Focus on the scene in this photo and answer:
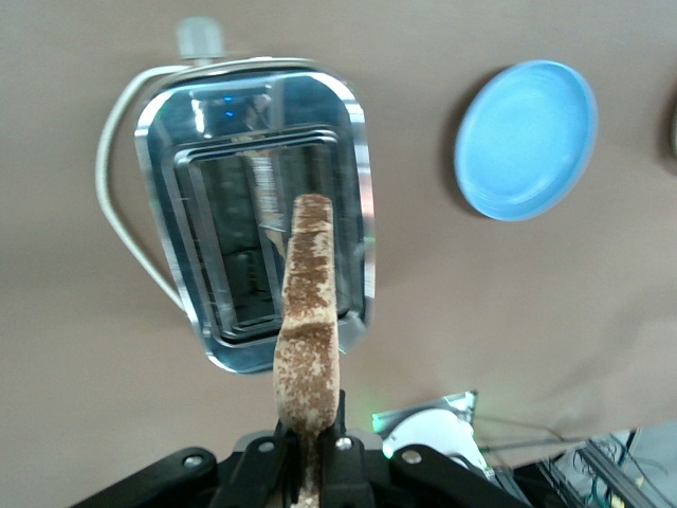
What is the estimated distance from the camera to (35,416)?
51.8 centimetres

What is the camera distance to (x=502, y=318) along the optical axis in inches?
26.31

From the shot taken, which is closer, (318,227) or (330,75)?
(318,227)

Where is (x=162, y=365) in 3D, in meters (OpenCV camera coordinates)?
(-0.235, 0.140, 0.535)

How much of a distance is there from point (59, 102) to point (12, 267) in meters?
0.187

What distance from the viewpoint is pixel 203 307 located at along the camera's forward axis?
31.1 centimetres

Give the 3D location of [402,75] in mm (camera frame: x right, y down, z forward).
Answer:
(68, -206, 459)

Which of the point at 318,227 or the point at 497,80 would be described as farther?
the point at 497,80

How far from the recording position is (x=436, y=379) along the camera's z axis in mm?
689

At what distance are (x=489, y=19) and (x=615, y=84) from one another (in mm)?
216

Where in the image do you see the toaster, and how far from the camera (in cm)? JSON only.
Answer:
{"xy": [211, 212], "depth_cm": 28.6}

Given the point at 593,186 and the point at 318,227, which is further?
the point at 593,186

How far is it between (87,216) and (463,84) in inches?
17.65

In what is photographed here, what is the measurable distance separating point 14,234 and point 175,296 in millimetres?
171

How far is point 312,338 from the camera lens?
0.476ft

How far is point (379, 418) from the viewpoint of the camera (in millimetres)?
692

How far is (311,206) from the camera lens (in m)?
0.206

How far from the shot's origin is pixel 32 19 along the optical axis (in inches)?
13.91
